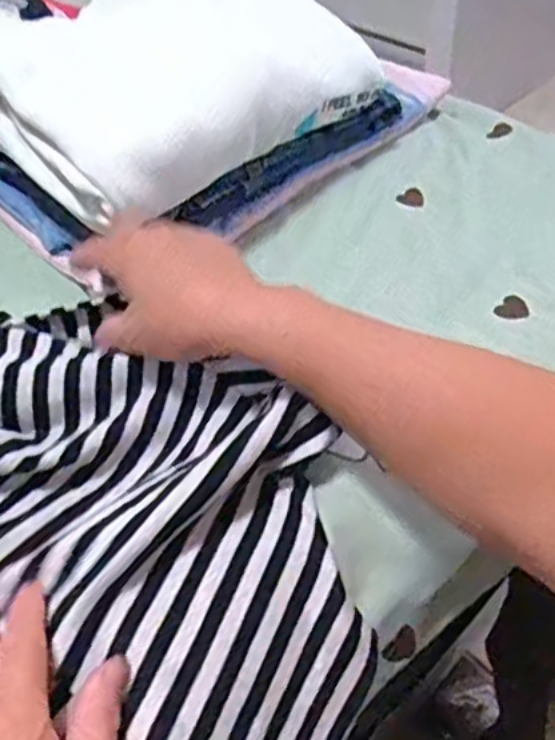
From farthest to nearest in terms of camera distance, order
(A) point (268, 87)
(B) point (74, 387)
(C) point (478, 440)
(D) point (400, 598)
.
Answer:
(A) point (268, 87) → (B) point (74, 387) → (D) point (400, 598) → (C) point (478, 440)

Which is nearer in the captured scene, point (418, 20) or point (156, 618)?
point (156, 618)

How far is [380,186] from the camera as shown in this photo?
2.122 ft

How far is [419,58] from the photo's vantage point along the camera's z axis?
1.527 meters

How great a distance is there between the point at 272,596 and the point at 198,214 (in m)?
0.317

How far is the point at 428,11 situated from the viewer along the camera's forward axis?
5.413 feet

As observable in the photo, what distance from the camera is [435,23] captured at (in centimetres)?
167.1

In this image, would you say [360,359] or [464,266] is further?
[464,266]

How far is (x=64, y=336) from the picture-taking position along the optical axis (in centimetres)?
50.5

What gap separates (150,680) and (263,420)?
0.488 feet

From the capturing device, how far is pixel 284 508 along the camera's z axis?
1.402ft

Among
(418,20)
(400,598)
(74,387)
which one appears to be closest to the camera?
(400,598)

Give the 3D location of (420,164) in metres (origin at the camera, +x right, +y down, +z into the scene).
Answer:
(0.121, -0.172, 0.663)

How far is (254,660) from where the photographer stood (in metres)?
0.389

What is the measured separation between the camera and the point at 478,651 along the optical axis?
2.592 feet

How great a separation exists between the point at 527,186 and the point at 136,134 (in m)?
0.316

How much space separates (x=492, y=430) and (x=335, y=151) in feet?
1.216

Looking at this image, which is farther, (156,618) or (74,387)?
(74,387)

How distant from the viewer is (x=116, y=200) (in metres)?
0.518

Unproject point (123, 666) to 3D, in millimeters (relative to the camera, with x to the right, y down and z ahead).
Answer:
(-75, 144, 365)

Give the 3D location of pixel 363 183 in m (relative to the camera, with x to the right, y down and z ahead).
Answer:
(0.071, -0.154, 0.653)

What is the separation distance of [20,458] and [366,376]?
0.206m

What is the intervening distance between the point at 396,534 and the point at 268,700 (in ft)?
0.383
